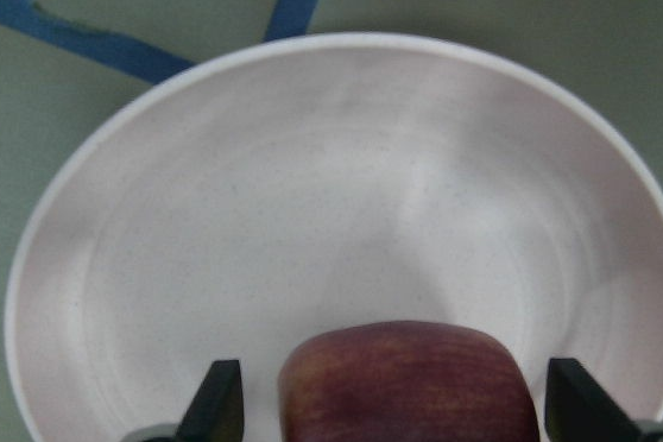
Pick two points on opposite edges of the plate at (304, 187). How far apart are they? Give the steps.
True size ≈ 18.0 cm
Edge pixels: (9, 365), (650, 174)
Size in the image = √((650 - 9)² + (365 - 174)²) = 669 px
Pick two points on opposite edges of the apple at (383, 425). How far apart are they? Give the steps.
True size ≈ 6.1 cm
Edge pixels: (282, 425), (537, 425)
Size in the image = 537 - 282 = 255 px
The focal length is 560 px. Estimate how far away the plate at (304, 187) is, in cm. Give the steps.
Depth = focal length × true size / size in the image = 560 × 18.0 / 669 = 15.1 cm
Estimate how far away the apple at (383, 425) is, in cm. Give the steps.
Depth = focal length × true size / size in the image = 560 × 6.1 / 255 = 13.4 cm
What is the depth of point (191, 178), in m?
0.155
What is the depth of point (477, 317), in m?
0.187
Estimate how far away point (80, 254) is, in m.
0.155
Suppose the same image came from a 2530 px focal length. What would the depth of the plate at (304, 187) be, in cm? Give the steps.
Depth = focal length × true size / size in the image = 2530 × 18.0 / 669 = 68.1 cm
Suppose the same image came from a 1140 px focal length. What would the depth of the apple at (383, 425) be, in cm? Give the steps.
Depth = focal length × true size / size in the image = 1140 × 6.1 / 255 = 27.3 cm
